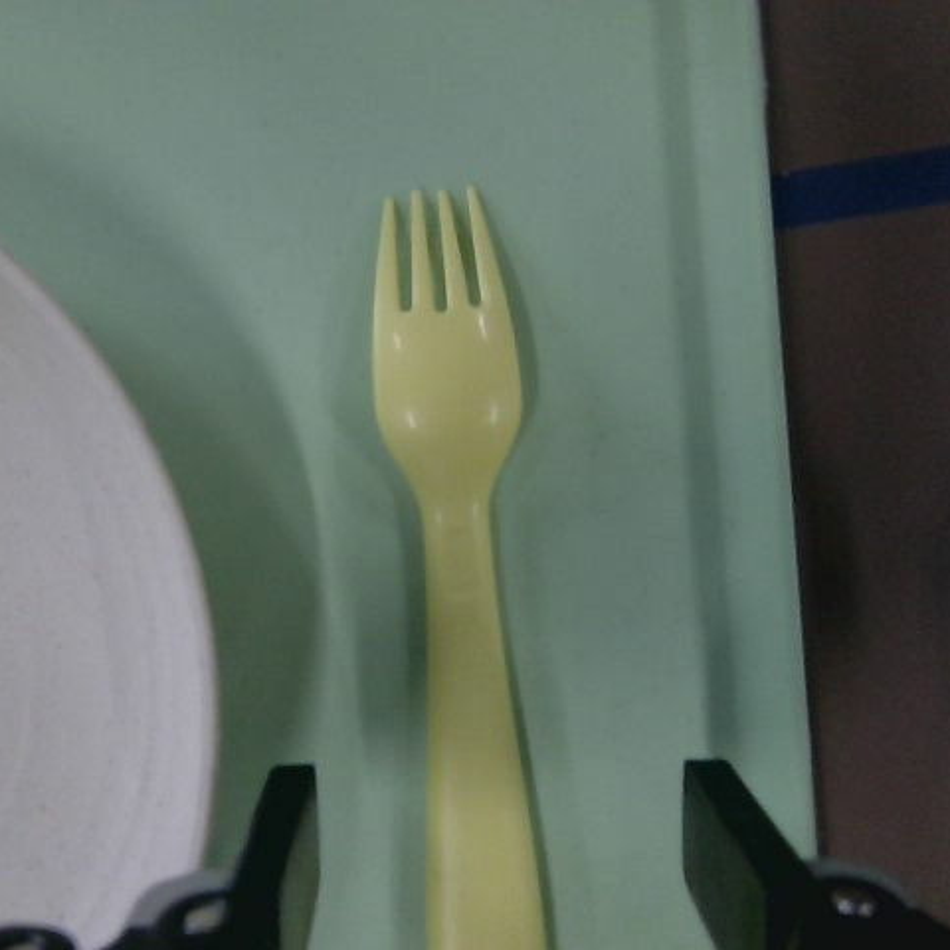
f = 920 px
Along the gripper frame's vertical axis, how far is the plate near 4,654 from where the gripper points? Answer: 0.023 metres up
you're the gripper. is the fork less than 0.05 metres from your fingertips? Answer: no
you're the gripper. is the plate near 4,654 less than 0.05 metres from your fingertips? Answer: no
